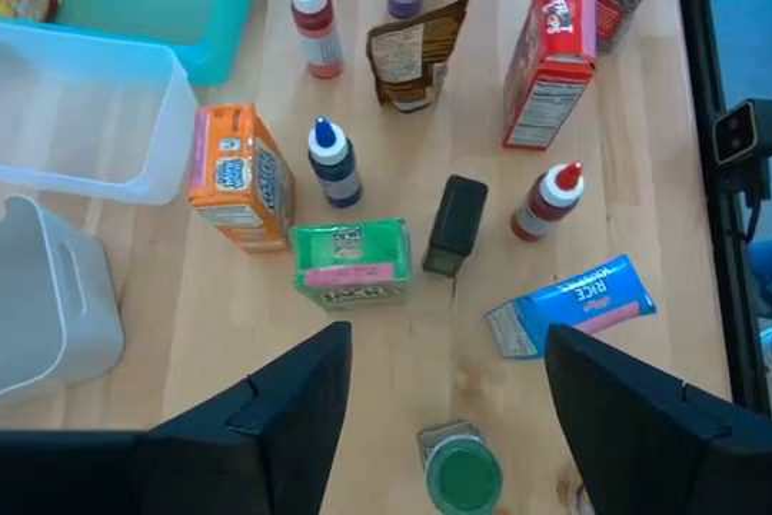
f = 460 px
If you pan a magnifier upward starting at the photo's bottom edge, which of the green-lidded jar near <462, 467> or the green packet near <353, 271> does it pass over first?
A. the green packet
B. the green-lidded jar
B
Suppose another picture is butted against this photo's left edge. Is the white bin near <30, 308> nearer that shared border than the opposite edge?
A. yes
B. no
A
